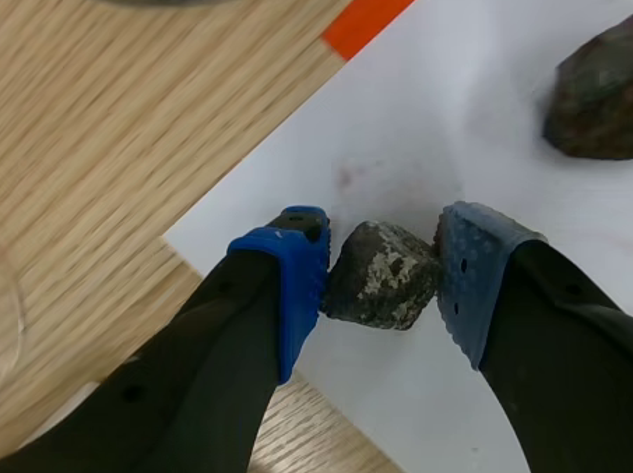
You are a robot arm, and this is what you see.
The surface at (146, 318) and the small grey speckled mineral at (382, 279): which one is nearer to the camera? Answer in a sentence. For the surface at (146, 318) versus the small grey speckled mineral at (382, 279), closer to the camera is the small grey speckled mineral at (382, 279).
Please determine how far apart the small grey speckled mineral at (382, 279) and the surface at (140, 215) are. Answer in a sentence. distance from the small grey speckled mineral at (382, 279) to the surface at (140, 215) is roughly 5.8 cm
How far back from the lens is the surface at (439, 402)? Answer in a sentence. The surface at (439, 402) lies at roughly 13.7 cm from the camera.
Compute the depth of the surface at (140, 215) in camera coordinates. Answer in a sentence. Looking through the camera, the surface at (140, 215) is about 12.8 cm away.
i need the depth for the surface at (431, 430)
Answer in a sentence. The surface at (431, 430) lies at roughly 14.1 cm from the camera.
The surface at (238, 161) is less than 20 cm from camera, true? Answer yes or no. Yes.
